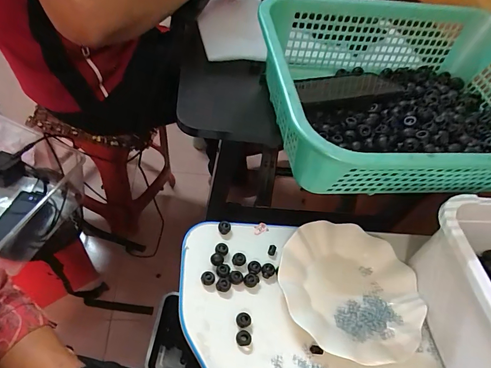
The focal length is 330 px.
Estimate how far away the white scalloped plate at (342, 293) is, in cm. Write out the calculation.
Opposite edges: (285, 302), (424, 303)
Actual size: about 17.9 cm
Apparent size = sqrt((424 - 285)^2 + (303 - 302)^2) = 139 px
Depth = focal length * actual size / apparent size = 330 * 17.9 / 139 = 42.5 cm
